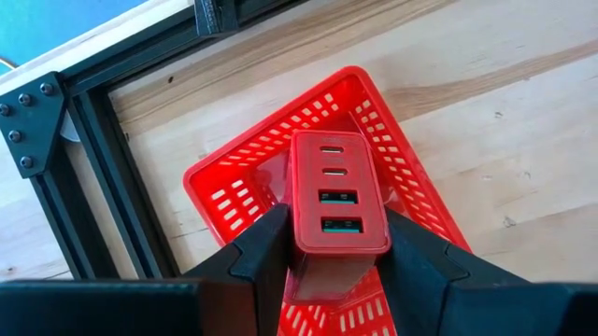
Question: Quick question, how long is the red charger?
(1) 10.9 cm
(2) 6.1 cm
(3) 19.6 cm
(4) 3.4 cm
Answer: (2) 6.1 cm

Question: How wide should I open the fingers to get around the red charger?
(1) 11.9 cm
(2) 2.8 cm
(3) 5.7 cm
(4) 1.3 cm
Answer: (2) 2.8 cm

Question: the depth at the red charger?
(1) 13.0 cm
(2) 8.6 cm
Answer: (2) 8.6 cm

